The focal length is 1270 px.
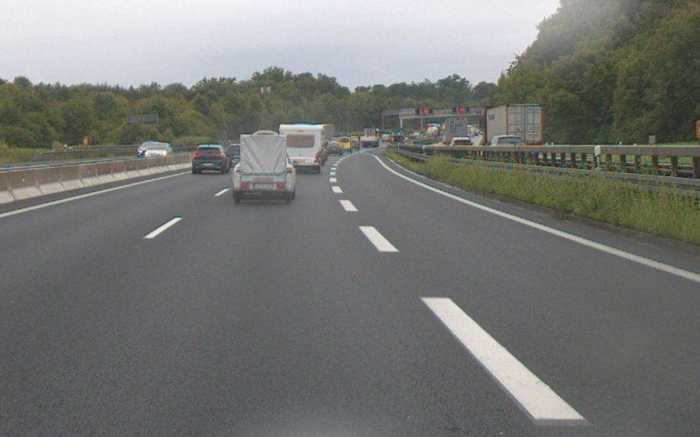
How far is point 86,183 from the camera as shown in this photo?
43441mm

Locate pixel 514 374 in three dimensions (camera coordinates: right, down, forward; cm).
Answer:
(112, 101, 875)

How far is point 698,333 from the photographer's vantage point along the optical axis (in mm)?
10820

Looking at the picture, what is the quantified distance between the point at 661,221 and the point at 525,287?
338 inches

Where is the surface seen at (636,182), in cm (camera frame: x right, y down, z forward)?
(589, -72, 2622)

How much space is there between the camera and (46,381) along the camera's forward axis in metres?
8.41

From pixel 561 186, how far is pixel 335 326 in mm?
20429

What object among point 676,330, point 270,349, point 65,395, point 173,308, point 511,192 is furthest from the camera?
point 511,192

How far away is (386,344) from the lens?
1011 cm

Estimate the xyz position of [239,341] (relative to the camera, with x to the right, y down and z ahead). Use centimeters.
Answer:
(-88, 92, 1009)

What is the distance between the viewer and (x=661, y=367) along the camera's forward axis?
921 cm

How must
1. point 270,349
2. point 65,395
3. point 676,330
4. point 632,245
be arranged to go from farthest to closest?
point 632,245
point 676,330
point 270,349
point 65,395

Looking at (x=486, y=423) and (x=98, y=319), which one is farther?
(x=98, y=319)

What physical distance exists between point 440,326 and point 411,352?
154 centimetres

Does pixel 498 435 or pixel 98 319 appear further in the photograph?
pixel 98 319

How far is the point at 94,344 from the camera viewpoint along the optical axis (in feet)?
32.6

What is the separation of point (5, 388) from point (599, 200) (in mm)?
20520

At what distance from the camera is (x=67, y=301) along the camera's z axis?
1247cm

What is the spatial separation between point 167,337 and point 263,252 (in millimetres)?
8721

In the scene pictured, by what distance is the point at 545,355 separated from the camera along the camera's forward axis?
31.6 feet

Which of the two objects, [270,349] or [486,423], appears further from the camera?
[270,349]

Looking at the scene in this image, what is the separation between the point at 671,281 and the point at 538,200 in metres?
18.5

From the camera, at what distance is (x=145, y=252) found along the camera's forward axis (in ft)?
60.3
